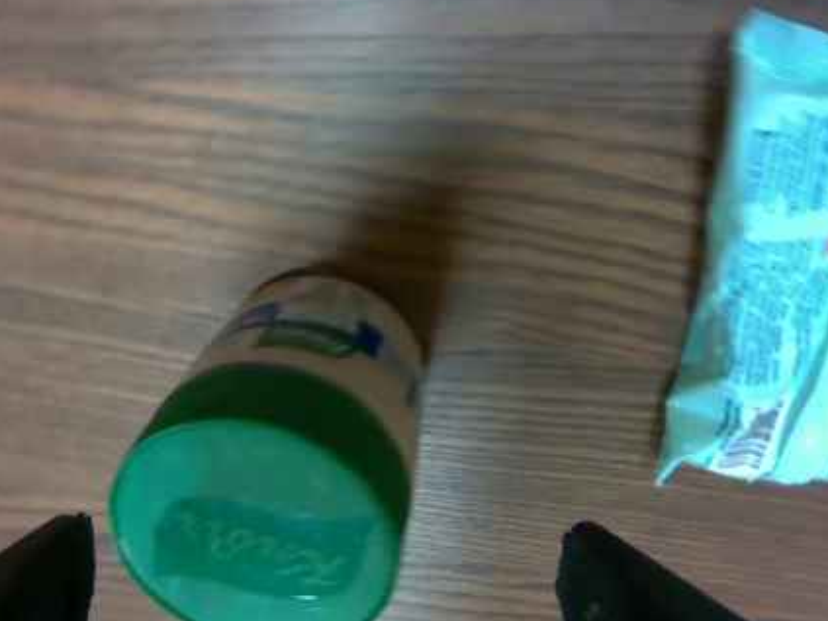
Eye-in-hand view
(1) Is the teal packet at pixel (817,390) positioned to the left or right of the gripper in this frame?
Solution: Going by the photo, right.
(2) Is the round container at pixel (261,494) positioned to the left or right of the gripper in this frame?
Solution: Going by the photo, left.
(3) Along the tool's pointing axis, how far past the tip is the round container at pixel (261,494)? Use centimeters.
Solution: Around 3.2 centimeters forward.
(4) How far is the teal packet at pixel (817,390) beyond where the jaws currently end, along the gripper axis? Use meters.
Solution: Close to 0.068 meters.
